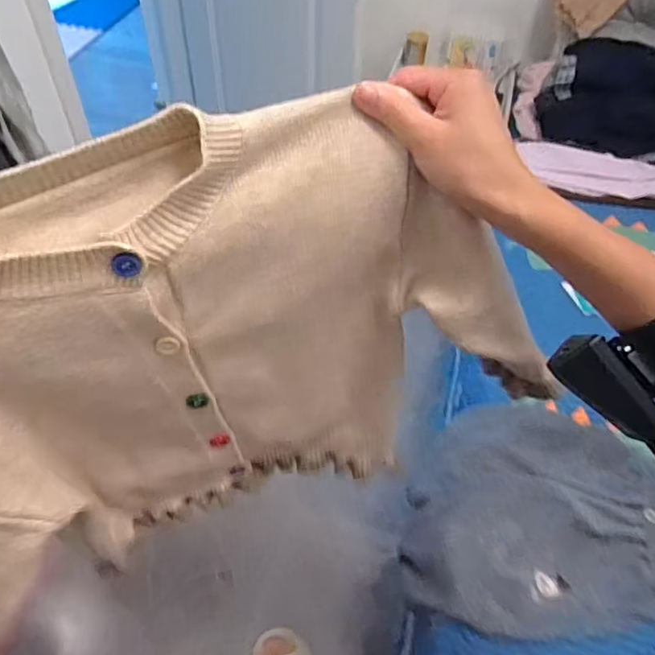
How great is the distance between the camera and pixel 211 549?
1356 millimetres

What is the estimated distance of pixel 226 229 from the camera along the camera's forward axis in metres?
0.327

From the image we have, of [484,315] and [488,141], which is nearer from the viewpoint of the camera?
[488,141]

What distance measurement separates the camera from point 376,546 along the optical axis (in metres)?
1.573

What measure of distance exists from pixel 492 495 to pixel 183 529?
755mm

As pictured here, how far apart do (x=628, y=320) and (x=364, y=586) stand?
1.398 meters

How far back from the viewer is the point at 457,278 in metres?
0.388

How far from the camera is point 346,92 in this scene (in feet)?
1.109

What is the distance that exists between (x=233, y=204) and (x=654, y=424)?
0.271 meters

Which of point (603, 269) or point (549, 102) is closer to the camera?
point (603, 269)

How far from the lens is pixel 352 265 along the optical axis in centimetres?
39.5

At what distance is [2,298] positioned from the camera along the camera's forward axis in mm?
285

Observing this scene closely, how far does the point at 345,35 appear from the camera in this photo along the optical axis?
62.14 inches

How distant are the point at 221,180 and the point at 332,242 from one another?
0.087m

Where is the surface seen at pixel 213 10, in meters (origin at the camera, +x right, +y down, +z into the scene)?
(-0.382, -1.063, 1.847)

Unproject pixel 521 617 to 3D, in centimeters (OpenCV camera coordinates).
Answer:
(27.6, 41.4, 85.2)

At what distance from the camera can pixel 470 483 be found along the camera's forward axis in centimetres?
97.6

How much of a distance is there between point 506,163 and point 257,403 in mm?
259

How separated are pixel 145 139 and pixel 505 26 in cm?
171.9

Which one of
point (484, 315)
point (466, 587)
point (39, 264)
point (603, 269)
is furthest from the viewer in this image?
point (466, 587)

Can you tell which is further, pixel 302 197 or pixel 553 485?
pixel 553 485

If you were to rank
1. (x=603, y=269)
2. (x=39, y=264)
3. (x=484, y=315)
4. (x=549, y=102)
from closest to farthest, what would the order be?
(x=39, y=264)
(x=603, y=269)
(x=484, y=315)
(x=549, y=102)

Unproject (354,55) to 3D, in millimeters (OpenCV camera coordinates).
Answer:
(77, -796, 1632)
